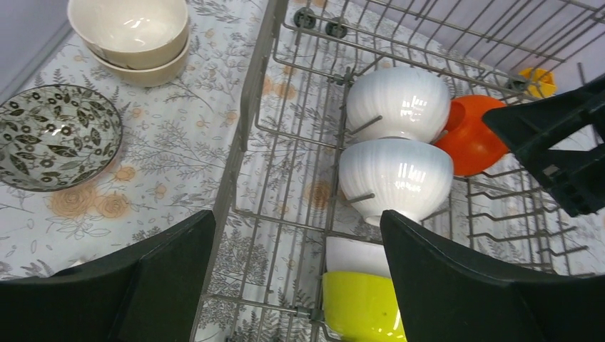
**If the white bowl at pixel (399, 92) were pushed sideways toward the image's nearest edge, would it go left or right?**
Right.

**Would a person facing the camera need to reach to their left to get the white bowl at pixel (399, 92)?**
Yes.

